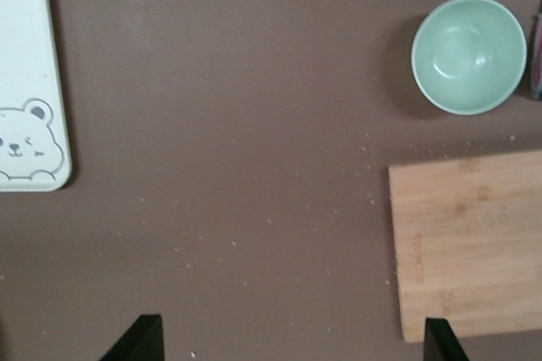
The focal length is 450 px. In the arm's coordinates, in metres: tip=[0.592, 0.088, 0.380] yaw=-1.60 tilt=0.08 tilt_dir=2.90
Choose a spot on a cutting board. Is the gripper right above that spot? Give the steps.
Cutting board: at (491, 261)
Going straight down, the gripper lands at: (320, 156)
Offset right in the picture: about 0.211 m
Offset up in the picture: about -0.133 m
Picture right, in the arm's axes = (cos(yaw), sin(yaw)) = (cos(-1.60), sin(-1.60)) = (-0.029, -1.000)
Picture up, in the arm's axes = (-sin(yaw), cos(yaw)) = (1.000, -0.029)
Move = offset right * picture right + offset up * picture up = 0.211 * (-0.029, -1.000) + (-0.133) * (1.000, -0.029) = (-0.139, -0.207) m
Target = tip + move = (0.592, 0.088) + (-0.139, -0.207) = (0.453, -0.119) m
Distance to move = sqrt((-0.139)^2 + (-0.207)^2) = 0.249 m
Lined up (within 0.02 m)? 0.249 >= 0.02, so no
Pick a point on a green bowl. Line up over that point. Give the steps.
Green bowl: at (470, 49)
Going straight down, the gripper lands at: (320, 156)
Offset right in the picture: about 0.169 m
Offset up in the picture: about 0.123 m
Picture right, in the arm's axes = (cos(yaw), sin(yaw)) = (cos(-1.60), sin(-1.60)) = (-0.029, -1.000)
Picture up, in the arm's axes = (-sin(yaw), cos(yaw)) = (1.000, -0.029)
Move = offset right * picture right + offset up * picture up = 0.169 * (-0.029, -1.000) + 0.123 * (1.000, -0.029) = (0.118, -0.173) m
Target = tip + move = (0.592, 0.088) + (0.118, -0.173) = (0.710, -0.085) m
Distance to move = sqrt(0.118^2 + (-0.173)^2) = 0.209 m
Already lined up (within 0.02 m)? 0.209 >= 0.02, so no
